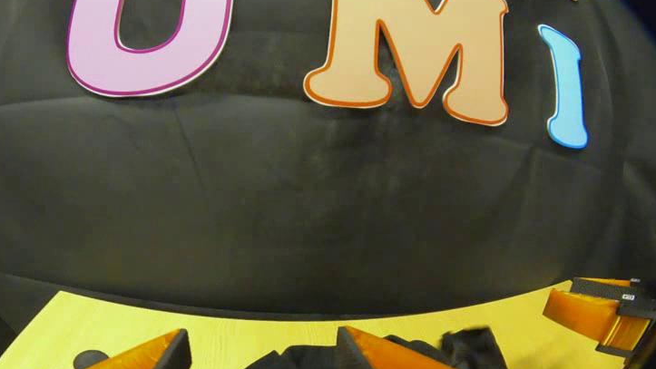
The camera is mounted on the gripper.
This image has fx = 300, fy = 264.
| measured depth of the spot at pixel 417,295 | 0.460 metres |
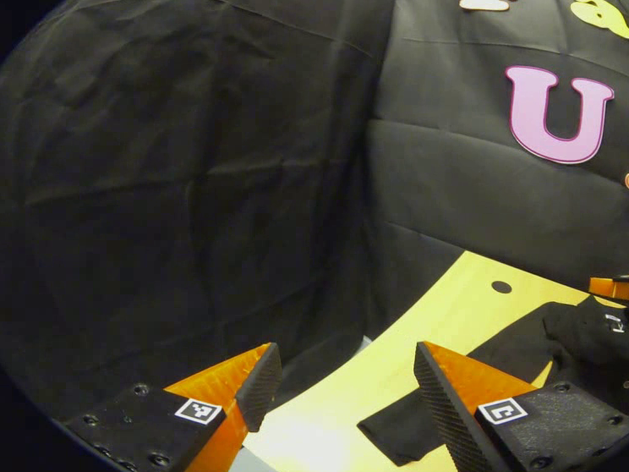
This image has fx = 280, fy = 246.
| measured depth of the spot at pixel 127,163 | 0.342 metres |
